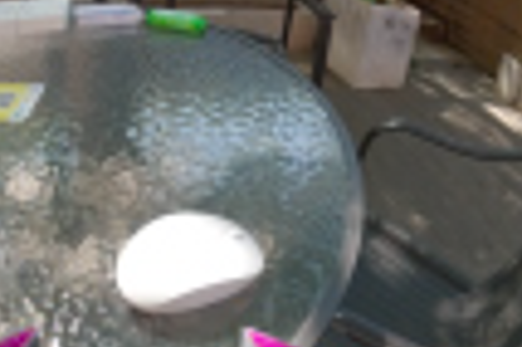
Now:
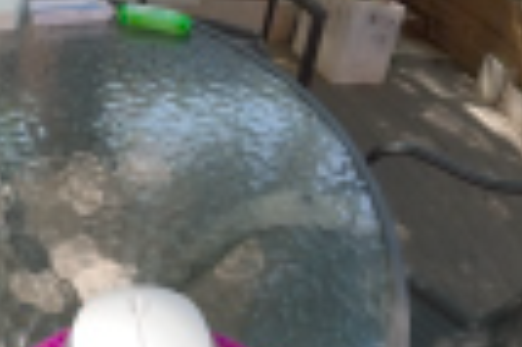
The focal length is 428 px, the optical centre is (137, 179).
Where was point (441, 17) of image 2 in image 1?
[460, 20]
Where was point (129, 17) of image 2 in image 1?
[155, 19]
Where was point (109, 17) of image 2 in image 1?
[140, 19]
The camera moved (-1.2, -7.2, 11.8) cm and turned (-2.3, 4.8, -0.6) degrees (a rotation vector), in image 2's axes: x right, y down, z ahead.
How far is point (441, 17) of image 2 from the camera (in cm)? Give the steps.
Same point in image 1: (460, 20)
Lens distortion: too large to triangulate
Estimated depth ≈ 290.3 cm
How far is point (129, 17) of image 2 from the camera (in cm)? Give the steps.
Same point in image 1: (155, 19)
Lens distortion: too large to triangulate
Estimated depth ≈ 50.7 cm
